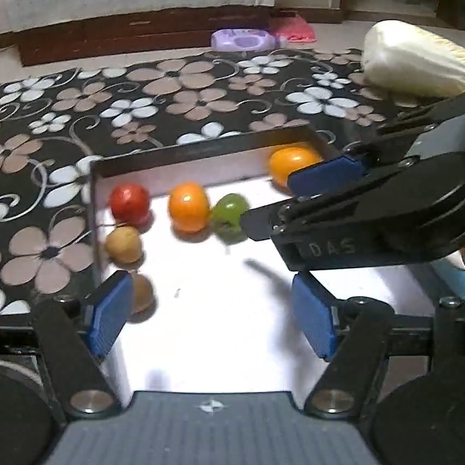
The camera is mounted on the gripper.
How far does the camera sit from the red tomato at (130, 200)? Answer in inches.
roughly 10.8 in

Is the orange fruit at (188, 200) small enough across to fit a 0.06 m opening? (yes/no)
yes

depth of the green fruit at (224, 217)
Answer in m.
roughly 0.267 m

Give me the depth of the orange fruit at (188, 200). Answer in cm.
roughly 26.9 cm

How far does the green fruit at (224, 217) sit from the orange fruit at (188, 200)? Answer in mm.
roughly 27 mm

